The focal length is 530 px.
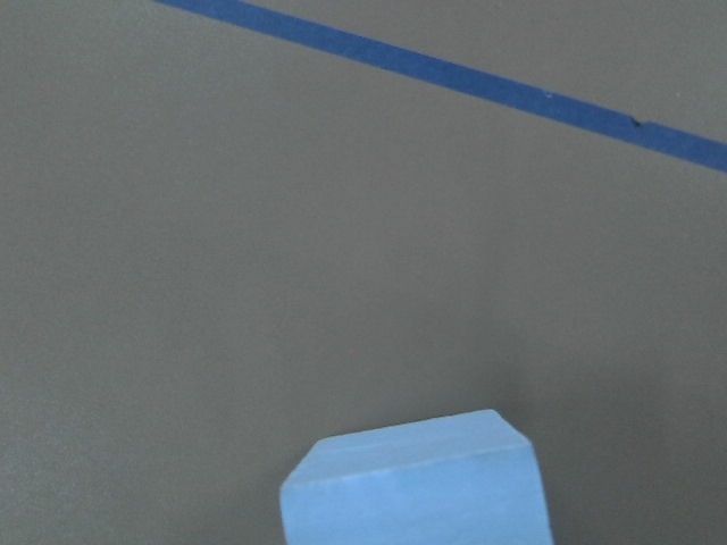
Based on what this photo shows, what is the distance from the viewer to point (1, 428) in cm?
19.6

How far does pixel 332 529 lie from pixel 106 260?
13.5 cm

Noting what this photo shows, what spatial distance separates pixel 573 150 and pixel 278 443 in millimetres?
148

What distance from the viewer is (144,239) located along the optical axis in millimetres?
200

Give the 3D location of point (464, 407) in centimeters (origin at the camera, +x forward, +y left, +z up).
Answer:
(18.2, -3.5, -4.6)

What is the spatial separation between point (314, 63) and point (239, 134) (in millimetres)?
40

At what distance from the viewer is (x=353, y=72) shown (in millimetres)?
200

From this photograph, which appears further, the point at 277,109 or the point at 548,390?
the point at 277,109

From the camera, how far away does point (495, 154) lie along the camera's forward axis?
0.627 ft

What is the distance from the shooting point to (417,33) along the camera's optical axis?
200 millimetres

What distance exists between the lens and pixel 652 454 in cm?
17.4

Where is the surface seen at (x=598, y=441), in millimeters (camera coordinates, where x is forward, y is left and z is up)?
(176, -78, -56)

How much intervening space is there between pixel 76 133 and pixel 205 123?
0.172 ft

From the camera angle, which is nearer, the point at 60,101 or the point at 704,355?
the point at 704,355

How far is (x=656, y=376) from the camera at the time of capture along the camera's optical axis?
0.177 metres

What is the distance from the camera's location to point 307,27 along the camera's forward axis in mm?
204

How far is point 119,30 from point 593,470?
0.242 m

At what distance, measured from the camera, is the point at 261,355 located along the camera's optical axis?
0.625ft

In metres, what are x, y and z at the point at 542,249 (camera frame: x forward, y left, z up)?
(0.186, -0.063, 0.009)

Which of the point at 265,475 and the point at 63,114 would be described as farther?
the point at 63,114

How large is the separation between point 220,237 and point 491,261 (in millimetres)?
99
